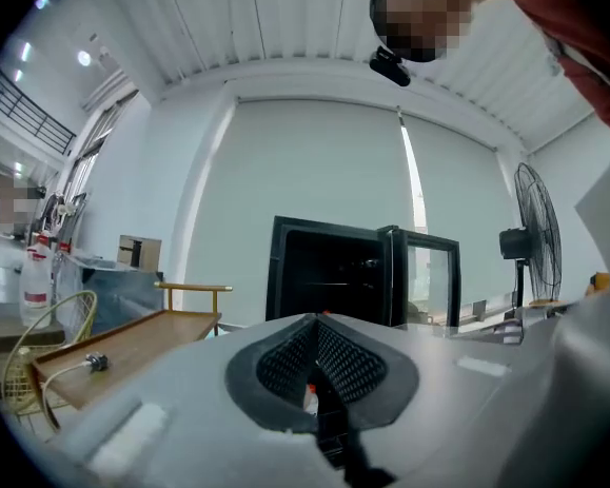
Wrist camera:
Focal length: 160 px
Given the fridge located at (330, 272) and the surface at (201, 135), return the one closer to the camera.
the fridge located at (330, 272)
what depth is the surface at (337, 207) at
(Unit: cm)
Approximately 109.3 cm.
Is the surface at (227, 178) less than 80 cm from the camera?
No.
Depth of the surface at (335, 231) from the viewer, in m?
The camera is 0.438 m from the surface at (335, 231).
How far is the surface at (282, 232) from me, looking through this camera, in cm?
That's 40.3 cm.
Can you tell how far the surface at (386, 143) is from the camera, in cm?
The camera is 118.5 cm from the surface at (386, 143).
